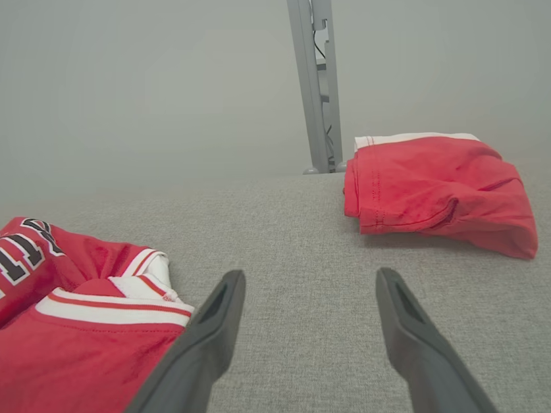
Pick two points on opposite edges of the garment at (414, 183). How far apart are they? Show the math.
True span ≈ 14.0 cm
Edge pixels: (346, 173), (529, 201)
Span in pixels = √((529 - 346)² + (201 - 173)²) = 185 px
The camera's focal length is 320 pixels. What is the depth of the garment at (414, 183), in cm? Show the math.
Depth = focal length · true span / span in pixels = 320 · 14.0 / 185 = 24.2 cm
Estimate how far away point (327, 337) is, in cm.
20.2
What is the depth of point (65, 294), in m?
0.195
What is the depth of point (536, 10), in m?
0.487
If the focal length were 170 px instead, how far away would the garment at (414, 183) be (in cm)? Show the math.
Depth = focal length · true span / span in pixels = 170 · 14.0 / 185 = 12.9 cm
